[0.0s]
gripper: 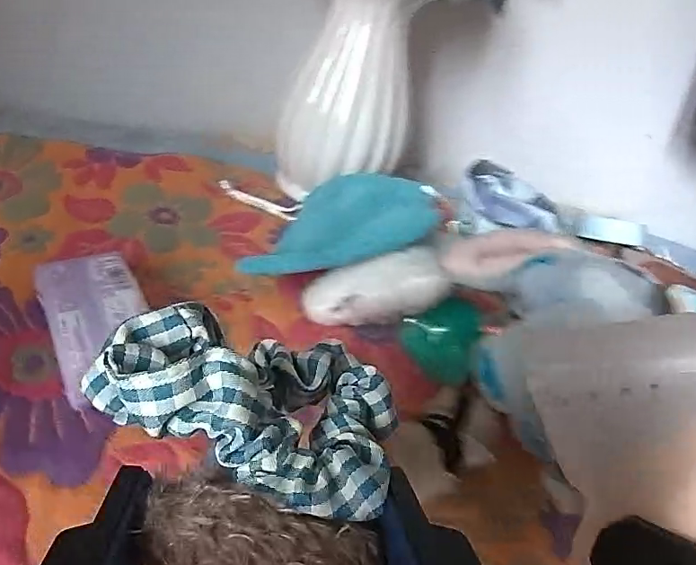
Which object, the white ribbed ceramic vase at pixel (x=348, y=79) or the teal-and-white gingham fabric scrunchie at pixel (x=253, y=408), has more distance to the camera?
the white ribbed ceramic vase

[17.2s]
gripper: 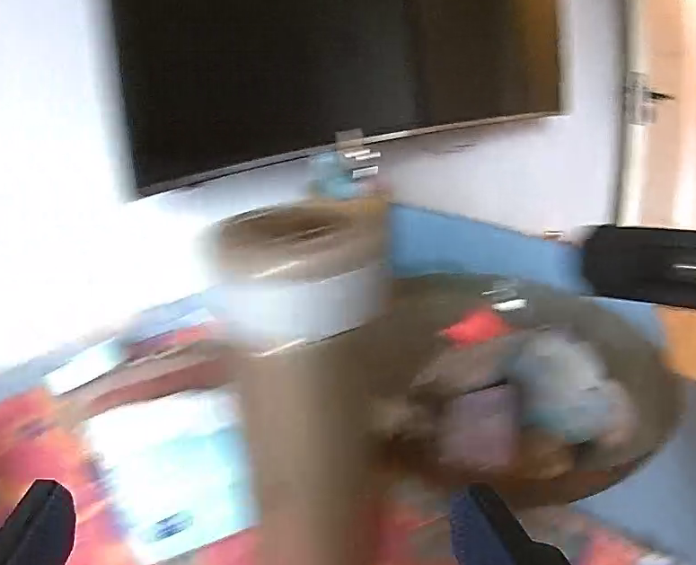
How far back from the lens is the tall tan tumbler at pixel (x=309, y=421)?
about 22.8 centimeters

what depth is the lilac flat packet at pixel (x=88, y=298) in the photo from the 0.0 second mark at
about 19.9 centimeters

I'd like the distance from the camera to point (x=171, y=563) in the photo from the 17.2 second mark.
about 28.9 centimeters

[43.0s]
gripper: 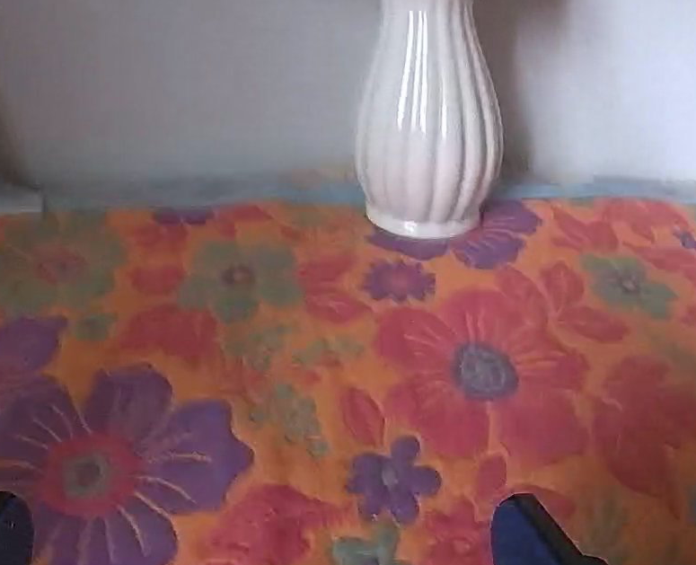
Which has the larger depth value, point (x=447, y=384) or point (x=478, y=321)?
point (x=478, y=321)

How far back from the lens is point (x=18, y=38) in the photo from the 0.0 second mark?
about 33.3 centimeters

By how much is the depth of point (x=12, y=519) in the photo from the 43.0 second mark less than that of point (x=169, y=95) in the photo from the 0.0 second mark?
32.9 centimeters

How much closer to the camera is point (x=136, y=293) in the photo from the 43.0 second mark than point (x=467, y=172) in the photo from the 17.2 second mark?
76.8 centimeters

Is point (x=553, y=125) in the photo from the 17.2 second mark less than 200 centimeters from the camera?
yep

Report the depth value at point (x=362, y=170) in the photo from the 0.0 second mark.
about 34.6 centimeters

